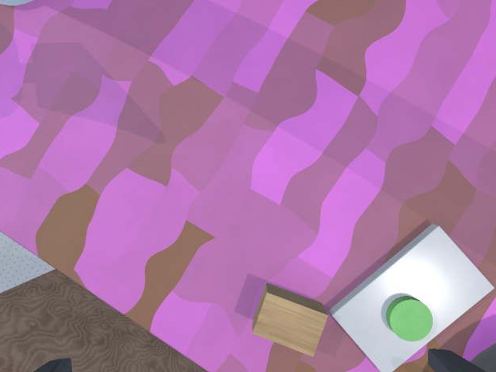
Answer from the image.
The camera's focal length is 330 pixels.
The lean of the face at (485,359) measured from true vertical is 69 deg.
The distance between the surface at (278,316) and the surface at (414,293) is 11.8cm.
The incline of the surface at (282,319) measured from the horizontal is 0 deg.
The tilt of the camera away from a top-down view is 2 deg.
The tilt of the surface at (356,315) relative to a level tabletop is 0 deg.
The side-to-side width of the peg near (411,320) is 3.5cm.
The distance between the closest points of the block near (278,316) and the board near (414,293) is 0.8cm.
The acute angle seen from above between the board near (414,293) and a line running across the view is 41 deg.
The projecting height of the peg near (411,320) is 0.9cm.
